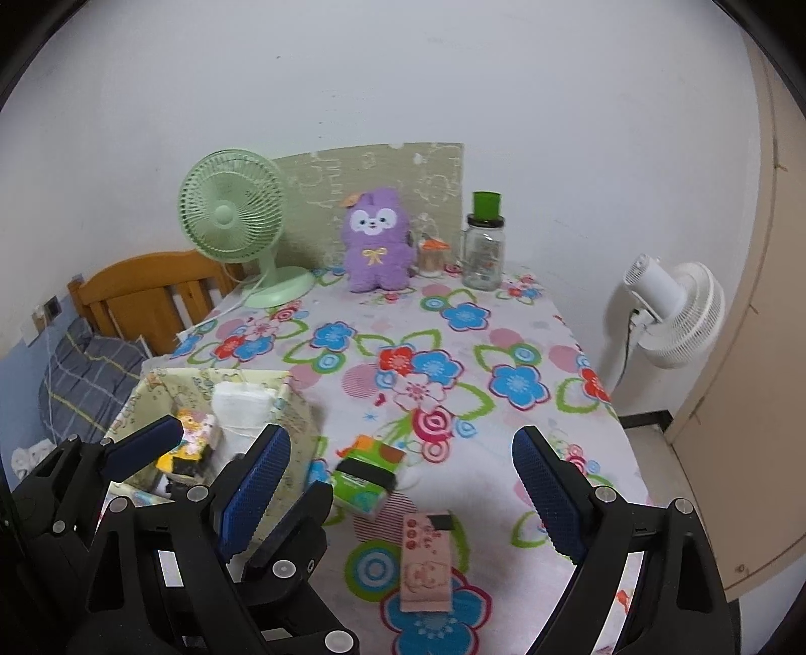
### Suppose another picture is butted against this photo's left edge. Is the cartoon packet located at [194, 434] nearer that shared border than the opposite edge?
yes

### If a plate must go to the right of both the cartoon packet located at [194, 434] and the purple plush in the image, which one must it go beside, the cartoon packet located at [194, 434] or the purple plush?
the purple plush

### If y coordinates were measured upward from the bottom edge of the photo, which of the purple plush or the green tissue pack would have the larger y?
the purple plush

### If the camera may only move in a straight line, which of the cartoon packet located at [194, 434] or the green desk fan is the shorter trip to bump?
the cartoon packet

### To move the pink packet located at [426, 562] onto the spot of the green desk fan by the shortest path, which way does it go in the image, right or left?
left

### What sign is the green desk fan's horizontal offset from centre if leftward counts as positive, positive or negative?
positive

